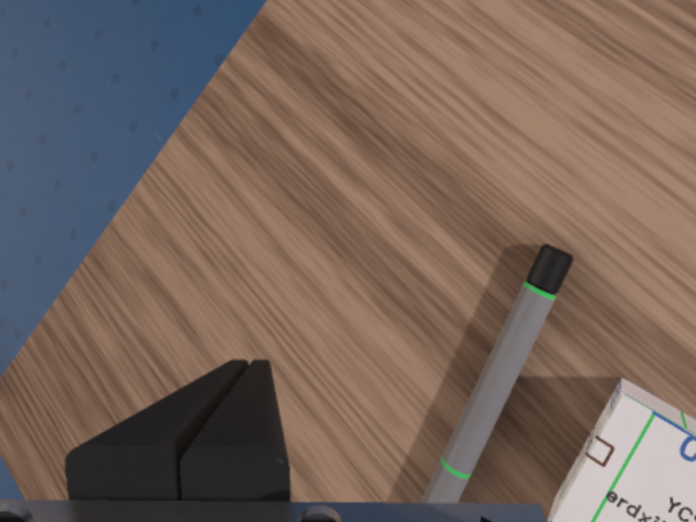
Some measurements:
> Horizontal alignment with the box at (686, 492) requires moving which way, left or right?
Right
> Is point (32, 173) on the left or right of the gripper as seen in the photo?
Left
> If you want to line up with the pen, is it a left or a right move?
Right
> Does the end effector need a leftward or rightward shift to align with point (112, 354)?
Left
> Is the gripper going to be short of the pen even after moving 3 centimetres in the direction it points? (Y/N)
Y
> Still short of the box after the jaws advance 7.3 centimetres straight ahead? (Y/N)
N
